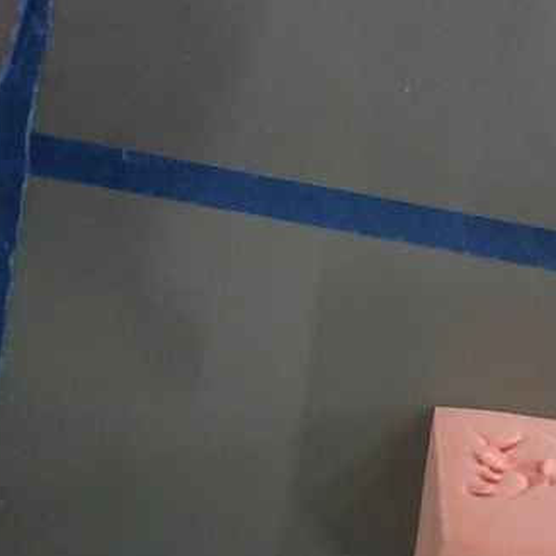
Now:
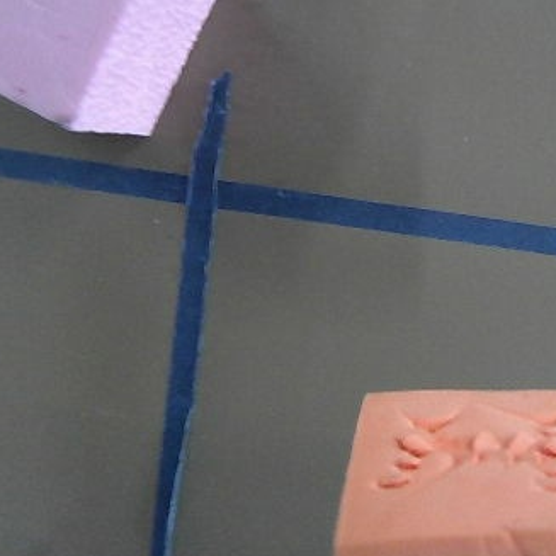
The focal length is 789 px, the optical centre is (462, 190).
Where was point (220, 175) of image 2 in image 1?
[35, 127]
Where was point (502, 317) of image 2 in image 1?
[446, 351]
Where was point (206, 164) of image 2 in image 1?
[15, 108]
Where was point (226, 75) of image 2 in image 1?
out of view
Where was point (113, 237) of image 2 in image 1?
out of view
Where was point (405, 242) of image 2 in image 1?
[309, 237]
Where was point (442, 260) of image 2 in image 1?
[363, 267]
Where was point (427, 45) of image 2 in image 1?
out of view
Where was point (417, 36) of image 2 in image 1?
out of view
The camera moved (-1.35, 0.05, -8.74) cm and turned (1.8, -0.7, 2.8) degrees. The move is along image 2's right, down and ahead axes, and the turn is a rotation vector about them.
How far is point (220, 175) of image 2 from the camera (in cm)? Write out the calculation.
In image 1: (35, 127)
Lens distortion: small
Without the rotation = (35, 127) rotated by (-1.8, 0.7, -2.8) degrees = (46, 173)
Disparity in x = 46 - 220 = -174 px
Pixels from centre = 46 - 462 = -416 px
Depth = (focal length × move right - pixels from centre × move ahead) / disparity = (789 × (-1.35) - (-416) × (-8.74)) / (-174) = (-1065.15 - 3635.84) / (-174) = -4700.99 / (-174) = 27.0 cm
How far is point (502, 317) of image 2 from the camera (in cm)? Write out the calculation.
In image 1: (446, 351)
Lens distortion: small
Without the rotation = (446, 351) rotated by (-1.8, 0.7, -2.8) degrees = (464, 377)
Disparity in y = 377 - 317 = 60 px
Pixels from centre = 377 - 190 = 187 px
Depth = (focal length × move down - pixels from centre × move ahead) / disparity = (789 × 0.05 - 187 × (-8.74)) / 60 = (39.45 - (-1634.38)) / 60 = 1673.83 / 60 = 27.9 cm
